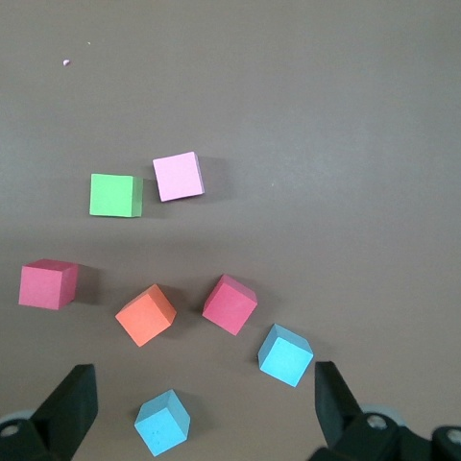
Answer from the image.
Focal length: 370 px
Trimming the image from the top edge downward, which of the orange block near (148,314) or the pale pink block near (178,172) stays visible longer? the orange block
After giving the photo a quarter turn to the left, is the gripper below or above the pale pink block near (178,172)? above
